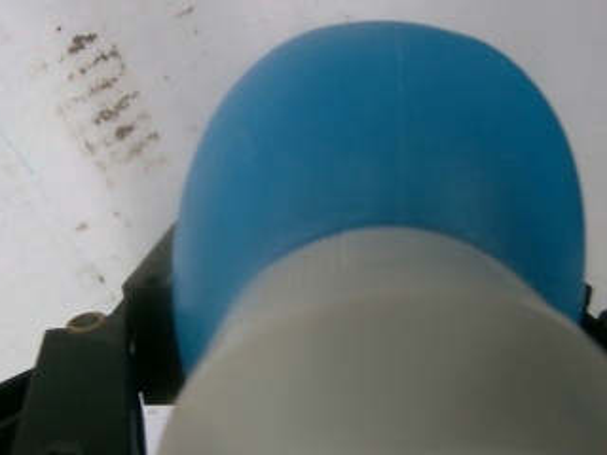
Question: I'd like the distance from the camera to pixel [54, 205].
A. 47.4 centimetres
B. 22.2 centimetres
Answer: B.

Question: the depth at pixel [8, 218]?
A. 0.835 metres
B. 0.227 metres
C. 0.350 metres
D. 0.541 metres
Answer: B.

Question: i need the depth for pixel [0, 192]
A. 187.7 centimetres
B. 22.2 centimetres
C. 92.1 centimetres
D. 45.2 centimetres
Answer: B.

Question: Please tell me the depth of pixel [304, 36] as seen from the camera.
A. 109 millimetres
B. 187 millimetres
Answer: B.

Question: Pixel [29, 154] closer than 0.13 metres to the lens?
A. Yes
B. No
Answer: B.

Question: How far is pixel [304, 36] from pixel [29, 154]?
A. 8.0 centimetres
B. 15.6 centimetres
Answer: B.

